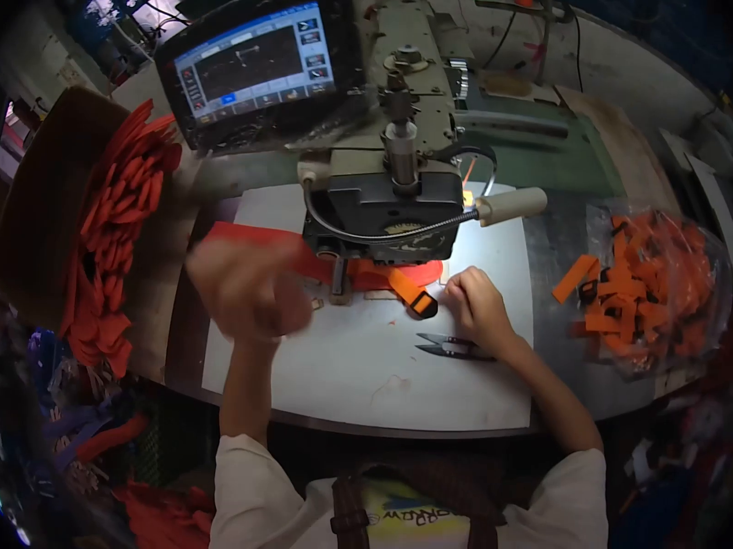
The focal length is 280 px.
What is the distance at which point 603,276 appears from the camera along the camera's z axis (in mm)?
352

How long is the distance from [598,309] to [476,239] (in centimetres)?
24.0

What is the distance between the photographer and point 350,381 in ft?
1.252

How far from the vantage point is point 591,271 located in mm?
361

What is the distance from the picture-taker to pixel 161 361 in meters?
0.443

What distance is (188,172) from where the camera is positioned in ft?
2.015

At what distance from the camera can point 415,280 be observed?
40.2 centimetres

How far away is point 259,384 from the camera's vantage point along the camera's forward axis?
0.261m

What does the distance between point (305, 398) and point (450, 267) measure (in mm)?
293

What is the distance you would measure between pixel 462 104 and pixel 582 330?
0.466m

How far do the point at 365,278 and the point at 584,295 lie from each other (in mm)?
361

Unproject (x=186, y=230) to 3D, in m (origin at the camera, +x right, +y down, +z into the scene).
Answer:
(-0.401, -0.100, 0.534)

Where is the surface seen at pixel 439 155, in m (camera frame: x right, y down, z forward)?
(0.058, -0.094, 0.203)

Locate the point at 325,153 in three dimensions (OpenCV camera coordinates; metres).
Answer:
(-0.037, -0.108, 0.235)

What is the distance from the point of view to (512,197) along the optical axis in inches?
7.55

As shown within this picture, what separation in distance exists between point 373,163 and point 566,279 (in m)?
0.371

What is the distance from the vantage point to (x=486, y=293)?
1.063 ft
